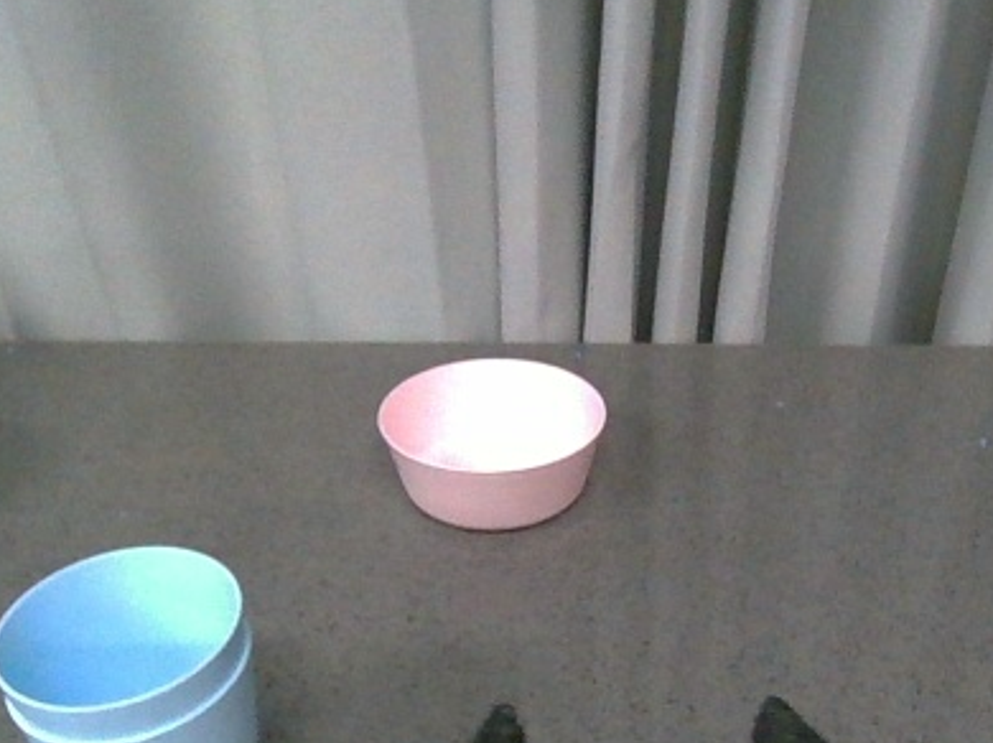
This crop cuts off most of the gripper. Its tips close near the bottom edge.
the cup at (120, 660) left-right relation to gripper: Left
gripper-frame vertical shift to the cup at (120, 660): Down: 6.2 inches
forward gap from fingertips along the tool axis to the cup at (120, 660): 8.0 inches
